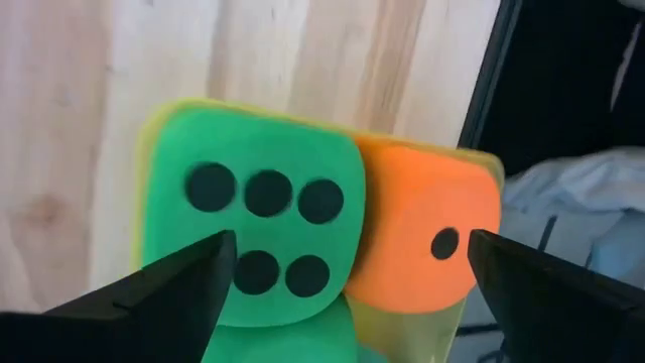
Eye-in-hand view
- Distance from the green die located at (252, 242) to the orange-red die located at (428, 242)?
- Approx. 8.3 centimetres.
- If I'm looking through this camera, how far away is the green die located at (252, 242)?
- Approx. 11.2 centimetres.
- How far away does the orange-red die located at (428, 242) sit from the point where this was shot?
- Approx. 15.1 centimetres.
- Camera distance of the point at (423, 61)?
- Approx. 22.3 centimetres.
- What is the depth value of the point at (369, 167)?
- Approx. 14.4 centimetres.
- Which one's nearer, the point at (532, 99) or the point at (236, 182)?
- The point at (236, 182).
- distance camera the point at (574, 347)
- Approx. 6.8 centimetres.
